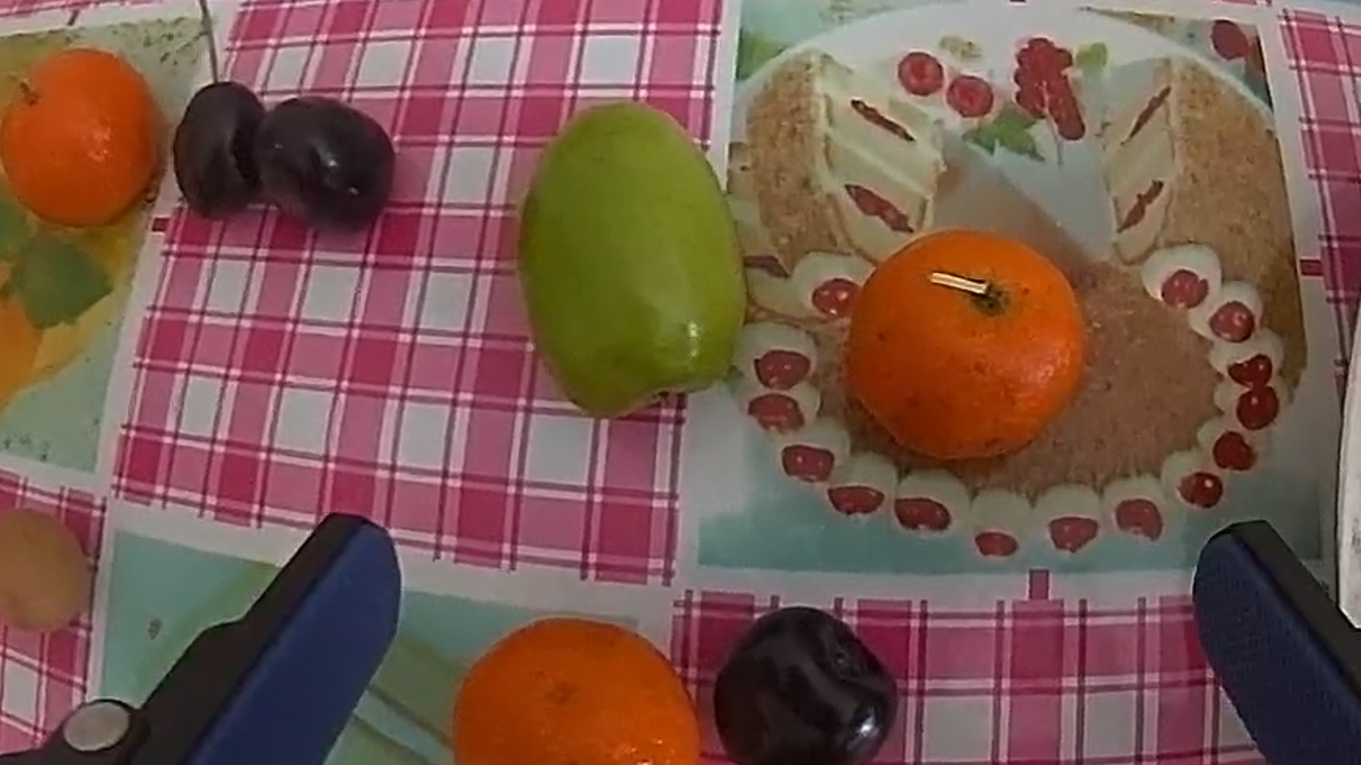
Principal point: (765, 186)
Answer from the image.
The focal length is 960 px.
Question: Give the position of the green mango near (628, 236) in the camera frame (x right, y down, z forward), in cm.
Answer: -2.4, -0.1, 14.3

